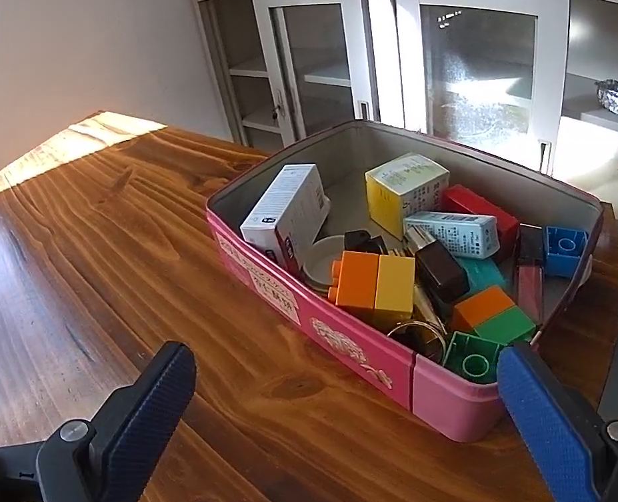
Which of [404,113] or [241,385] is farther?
[404,113]

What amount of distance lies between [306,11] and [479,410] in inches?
48.20

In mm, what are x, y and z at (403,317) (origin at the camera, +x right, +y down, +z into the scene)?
(47, 34, 200)

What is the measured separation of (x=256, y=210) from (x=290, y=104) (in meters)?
1.243

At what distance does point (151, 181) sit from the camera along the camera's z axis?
48.1 cm

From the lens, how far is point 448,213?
306mm

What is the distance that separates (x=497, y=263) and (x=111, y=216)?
400 millimetres

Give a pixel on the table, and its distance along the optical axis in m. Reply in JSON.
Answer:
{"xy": [83, 321], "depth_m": 0.312}

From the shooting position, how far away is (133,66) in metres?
1.303

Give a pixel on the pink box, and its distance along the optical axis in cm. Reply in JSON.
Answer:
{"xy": [350, 351], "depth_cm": 22.1}

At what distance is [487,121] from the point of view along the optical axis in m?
0.954

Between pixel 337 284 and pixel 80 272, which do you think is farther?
pixel 80 272

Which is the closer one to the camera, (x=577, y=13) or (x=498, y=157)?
(x=498, y=157)

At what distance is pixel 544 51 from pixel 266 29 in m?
0.897

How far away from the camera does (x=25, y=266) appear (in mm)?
394

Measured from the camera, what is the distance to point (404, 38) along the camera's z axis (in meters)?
0.927

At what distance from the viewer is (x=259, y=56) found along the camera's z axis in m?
1.622

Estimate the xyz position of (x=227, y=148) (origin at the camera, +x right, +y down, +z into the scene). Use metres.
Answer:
(-0.106, -0.131, 0.511)

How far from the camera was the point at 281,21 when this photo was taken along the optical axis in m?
1.182
